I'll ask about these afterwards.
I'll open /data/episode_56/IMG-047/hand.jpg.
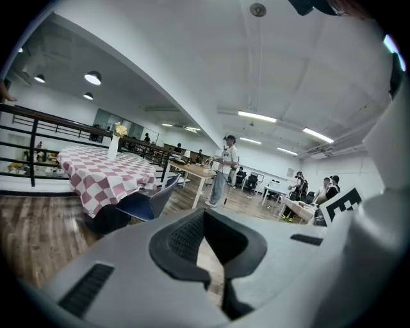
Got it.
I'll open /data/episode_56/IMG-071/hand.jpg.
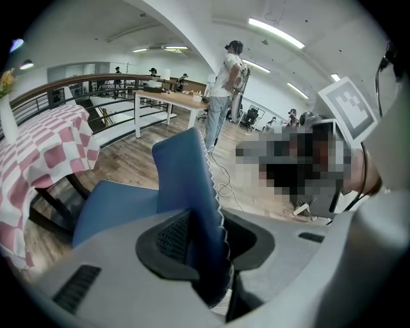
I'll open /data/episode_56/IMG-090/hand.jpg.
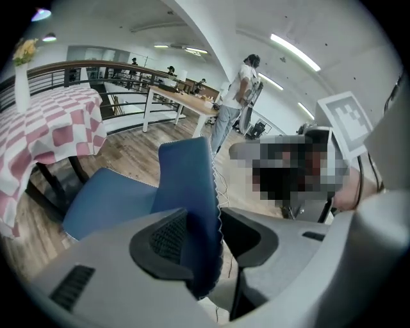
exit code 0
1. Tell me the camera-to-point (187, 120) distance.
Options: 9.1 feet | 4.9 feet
9.1 feet
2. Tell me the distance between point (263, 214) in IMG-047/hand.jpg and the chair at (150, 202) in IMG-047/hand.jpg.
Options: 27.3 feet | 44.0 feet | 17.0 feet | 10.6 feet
10.6 feet
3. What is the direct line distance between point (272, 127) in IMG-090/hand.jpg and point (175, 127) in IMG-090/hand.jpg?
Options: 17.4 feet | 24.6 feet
17.4 feet
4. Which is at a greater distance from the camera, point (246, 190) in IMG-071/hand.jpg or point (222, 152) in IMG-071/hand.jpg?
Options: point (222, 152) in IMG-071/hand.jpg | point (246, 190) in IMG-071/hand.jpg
point (222, 152) in IMG-071/hand.jpg
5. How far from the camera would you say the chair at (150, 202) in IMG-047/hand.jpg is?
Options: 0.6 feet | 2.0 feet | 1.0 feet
2.0 feet
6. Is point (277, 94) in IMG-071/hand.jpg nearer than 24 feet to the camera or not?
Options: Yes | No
Yes
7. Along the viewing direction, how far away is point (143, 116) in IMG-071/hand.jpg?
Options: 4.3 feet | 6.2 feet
6.2 feet
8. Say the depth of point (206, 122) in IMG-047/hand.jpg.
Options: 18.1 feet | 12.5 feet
12.5 feet
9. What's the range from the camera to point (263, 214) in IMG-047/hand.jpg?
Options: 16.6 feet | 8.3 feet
8.3 feet
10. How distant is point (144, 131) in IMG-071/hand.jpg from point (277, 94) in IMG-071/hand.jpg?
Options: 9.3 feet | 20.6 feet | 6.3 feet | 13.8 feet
20.6 feet
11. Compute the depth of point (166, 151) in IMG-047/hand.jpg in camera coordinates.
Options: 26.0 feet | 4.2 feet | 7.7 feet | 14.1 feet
7.7 feet
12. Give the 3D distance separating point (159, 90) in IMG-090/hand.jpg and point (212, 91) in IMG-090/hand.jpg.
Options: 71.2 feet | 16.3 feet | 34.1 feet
16.3 feet
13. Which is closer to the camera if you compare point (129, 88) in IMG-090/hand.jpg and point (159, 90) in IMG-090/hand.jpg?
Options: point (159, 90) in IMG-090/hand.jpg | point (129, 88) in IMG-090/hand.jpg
point (159, 90) in IMG-090/hand.jpg
